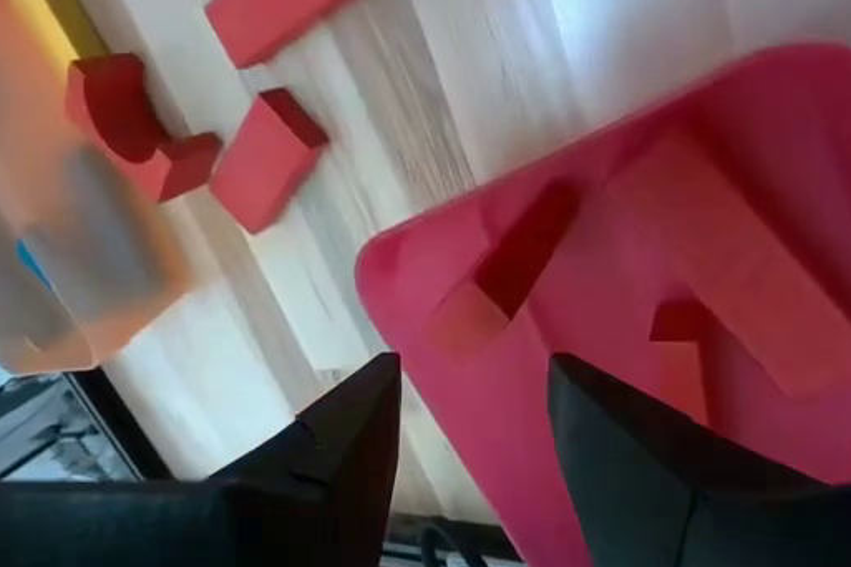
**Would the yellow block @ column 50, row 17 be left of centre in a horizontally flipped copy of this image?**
no

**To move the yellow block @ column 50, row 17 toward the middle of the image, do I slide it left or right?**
right

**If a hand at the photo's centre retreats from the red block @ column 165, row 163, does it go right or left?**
right

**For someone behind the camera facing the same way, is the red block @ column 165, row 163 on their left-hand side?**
yes

